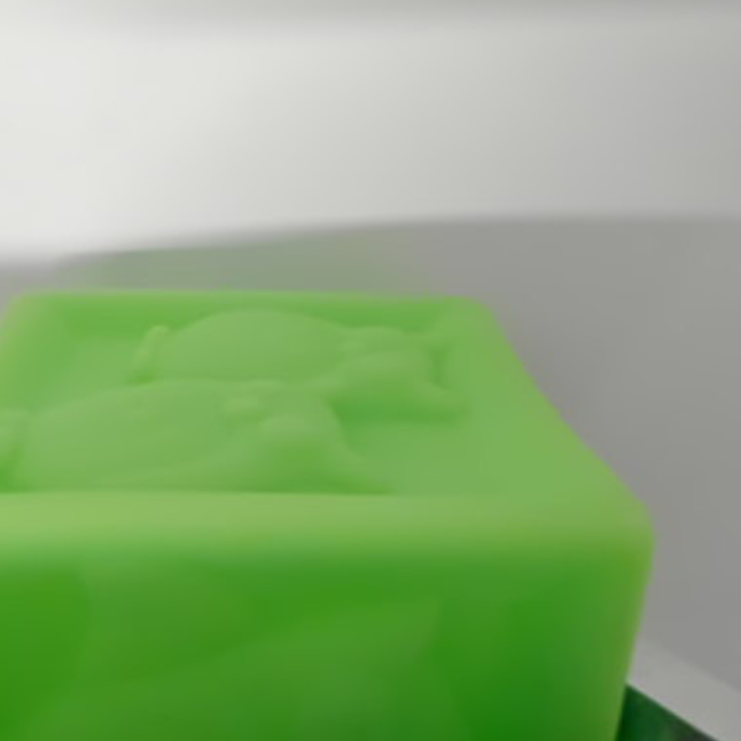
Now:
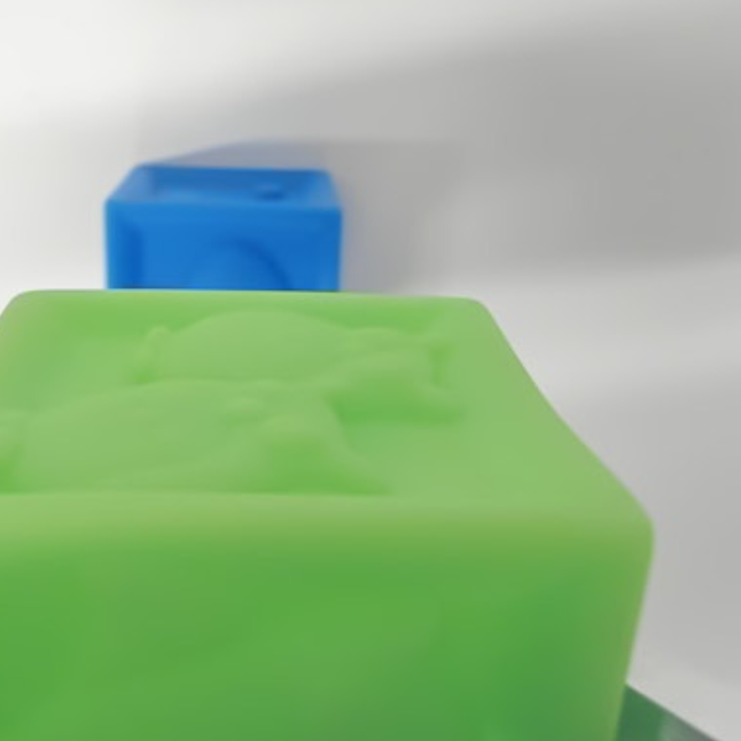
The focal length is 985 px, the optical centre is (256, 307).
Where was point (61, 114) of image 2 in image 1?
out of view
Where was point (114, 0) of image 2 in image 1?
out of view
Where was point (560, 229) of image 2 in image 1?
out of view
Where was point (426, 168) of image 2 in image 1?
out of view
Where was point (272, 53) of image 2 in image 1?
out of view
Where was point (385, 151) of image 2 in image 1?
out of view
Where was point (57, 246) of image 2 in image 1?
out of view
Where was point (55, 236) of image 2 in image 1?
out of view
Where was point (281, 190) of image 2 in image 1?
out of view
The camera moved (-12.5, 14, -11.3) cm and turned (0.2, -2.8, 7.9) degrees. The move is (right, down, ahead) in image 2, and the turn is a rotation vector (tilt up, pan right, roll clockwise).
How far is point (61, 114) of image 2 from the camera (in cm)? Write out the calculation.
Same point in image 1: out of view, so can't triangulate
Depth by eye ≈ 26.5 cm
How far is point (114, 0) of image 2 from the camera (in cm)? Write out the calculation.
Same point in image 1: out of view, so can't triangulate
Depth by eye ≈ 25.6 cm
